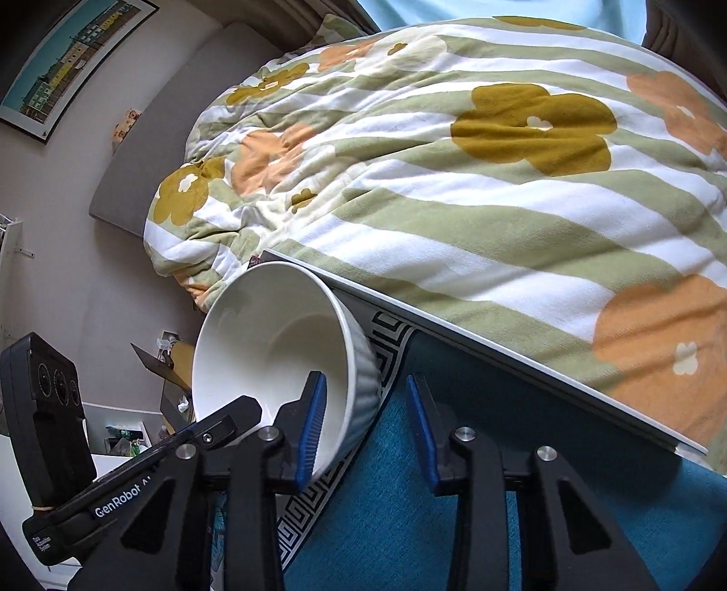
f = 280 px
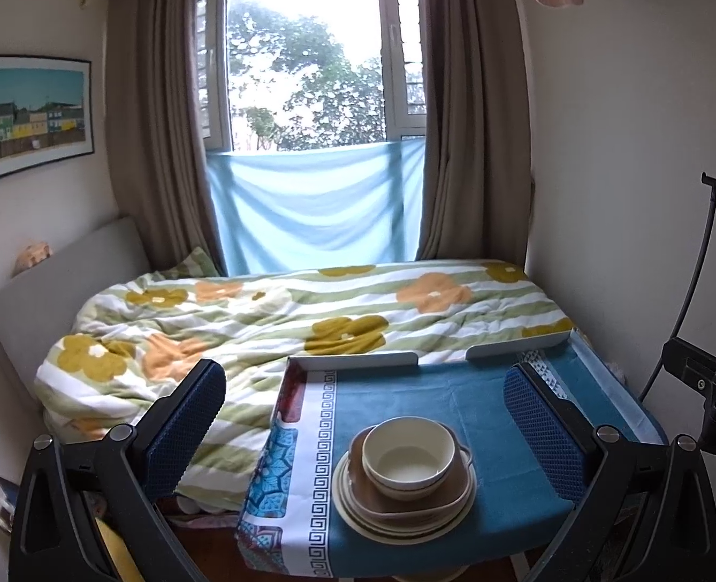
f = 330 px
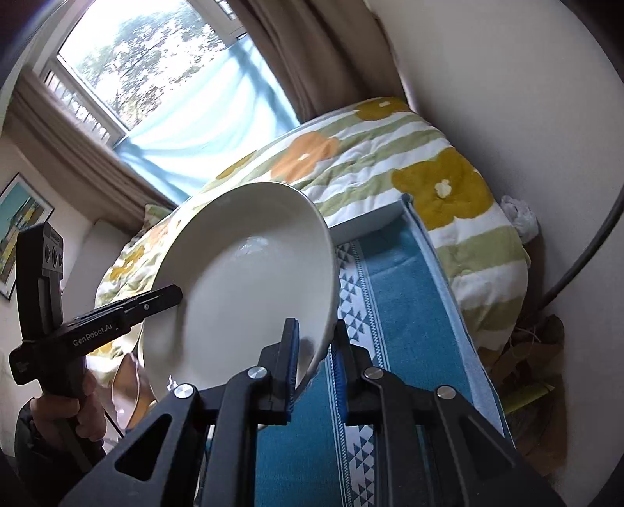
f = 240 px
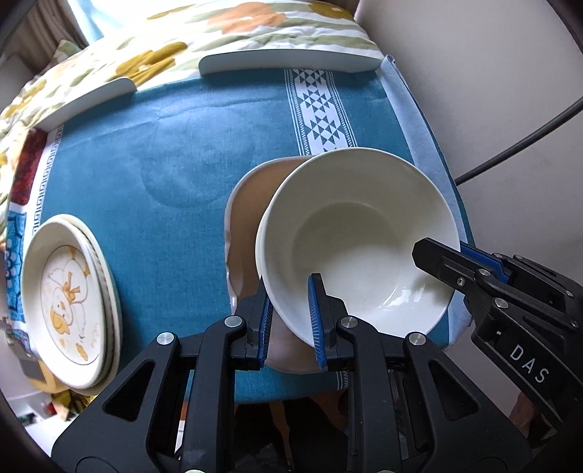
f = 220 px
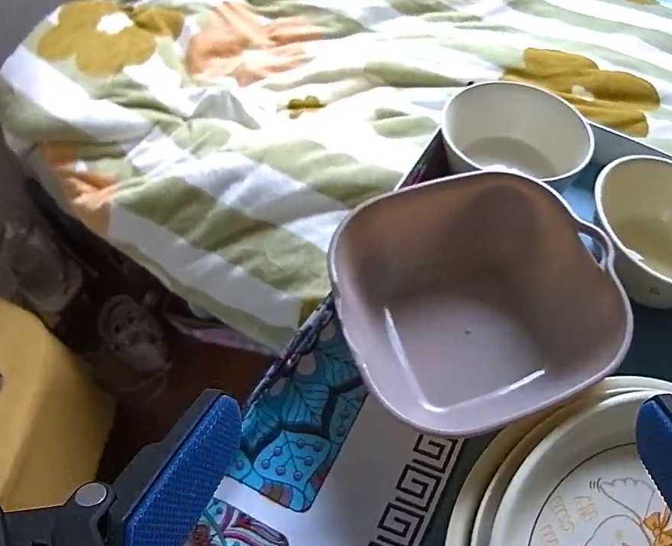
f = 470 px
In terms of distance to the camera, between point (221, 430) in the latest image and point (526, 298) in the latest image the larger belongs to point (526, 298) in the latest image.
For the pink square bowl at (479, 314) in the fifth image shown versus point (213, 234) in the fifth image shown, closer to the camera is the pink square bowl at (479, 314) in the fifth image shown.
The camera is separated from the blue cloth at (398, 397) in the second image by 676 mm.
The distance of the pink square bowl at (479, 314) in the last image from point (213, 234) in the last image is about 489 mm.
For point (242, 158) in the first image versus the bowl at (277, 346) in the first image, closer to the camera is the bowl at (277, 346) in the first image.
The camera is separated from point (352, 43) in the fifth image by 903 mm.
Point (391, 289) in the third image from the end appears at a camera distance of 287 mm.
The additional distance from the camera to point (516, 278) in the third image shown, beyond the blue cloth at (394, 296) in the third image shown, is 86 mm.
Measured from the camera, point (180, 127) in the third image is 1235 mm away.
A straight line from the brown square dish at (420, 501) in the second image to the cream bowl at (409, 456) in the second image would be 94 mm long.
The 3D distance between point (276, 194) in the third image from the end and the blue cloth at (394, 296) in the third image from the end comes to 191 mm.
